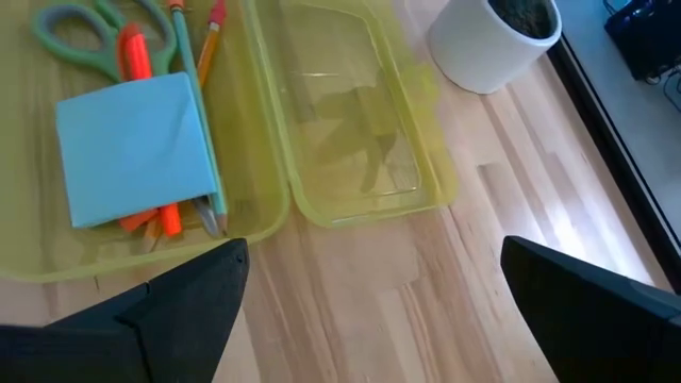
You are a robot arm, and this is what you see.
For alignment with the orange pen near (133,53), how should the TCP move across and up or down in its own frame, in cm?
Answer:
14.4 cm left and 6.2 cm up.
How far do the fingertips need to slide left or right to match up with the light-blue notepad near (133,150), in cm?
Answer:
12.7 cm left.
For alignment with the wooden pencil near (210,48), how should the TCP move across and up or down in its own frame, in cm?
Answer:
11.0 cm left and 6.7 cm up.
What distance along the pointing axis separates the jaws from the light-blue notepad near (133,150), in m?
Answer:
About 0.087 m.
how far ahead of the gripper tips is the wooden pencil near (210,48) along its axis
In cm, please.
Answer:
About 17.6 cm.
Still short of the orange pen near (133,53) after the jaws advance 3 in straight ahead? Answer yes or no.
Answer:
Yes.
